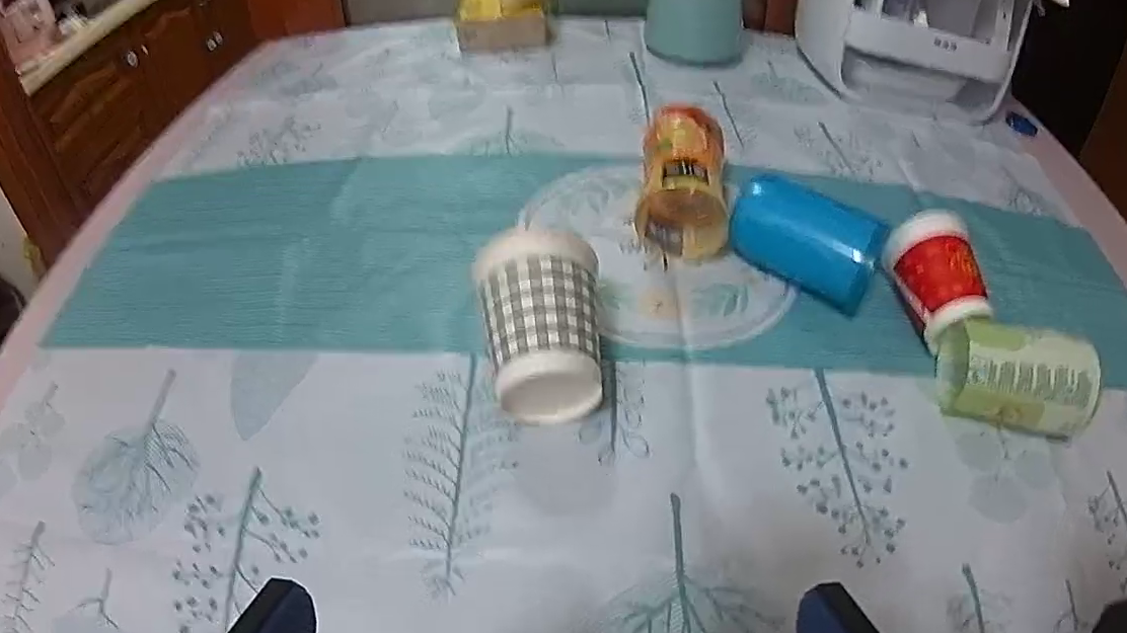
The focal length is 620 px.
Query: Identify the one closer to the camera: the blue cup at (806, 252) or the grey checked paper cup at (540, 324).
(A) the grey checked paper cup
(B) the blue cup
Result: (A)
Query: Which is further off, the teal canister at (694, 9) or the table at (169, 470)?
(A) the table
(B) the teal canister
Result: (B)
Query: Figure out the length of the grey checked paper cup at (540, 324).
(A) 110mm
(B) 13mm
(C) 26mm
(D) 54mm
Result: (A)
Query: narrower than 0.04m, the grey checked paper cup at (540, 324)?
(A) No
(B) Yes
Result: (A)
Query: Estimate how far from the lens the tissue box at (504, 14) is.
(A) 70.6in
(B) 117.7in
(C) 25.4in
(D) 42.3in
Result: (C)
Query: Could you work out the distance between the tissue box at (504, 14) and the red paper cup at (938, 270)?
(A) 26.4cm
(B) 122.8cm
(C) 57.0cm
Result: (C)
